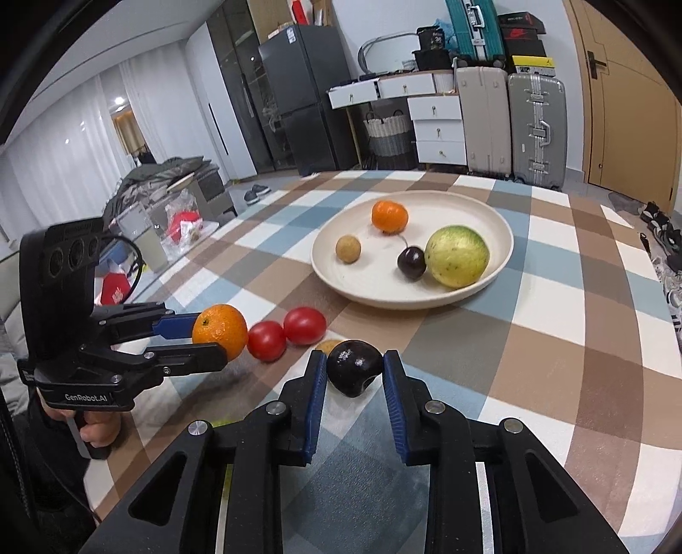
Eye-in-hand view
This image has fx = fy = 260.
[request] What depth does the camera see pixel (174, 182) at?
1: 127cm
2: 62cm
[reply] 1
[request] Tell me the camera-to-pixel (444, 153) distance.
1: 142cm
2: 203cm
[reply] 1
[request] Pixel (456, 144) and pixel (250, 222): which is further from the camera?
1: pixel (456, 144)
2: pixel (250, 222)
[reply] 1
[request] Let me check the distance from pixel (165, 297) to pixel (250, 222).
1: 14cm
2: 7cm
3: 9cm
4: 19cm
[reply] 4
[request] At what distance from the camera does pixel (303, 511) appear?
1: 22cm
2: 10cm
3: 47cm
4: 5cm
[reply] 2
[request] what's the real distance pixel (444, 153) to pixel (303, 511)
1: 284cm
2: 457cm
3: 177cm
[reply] 3
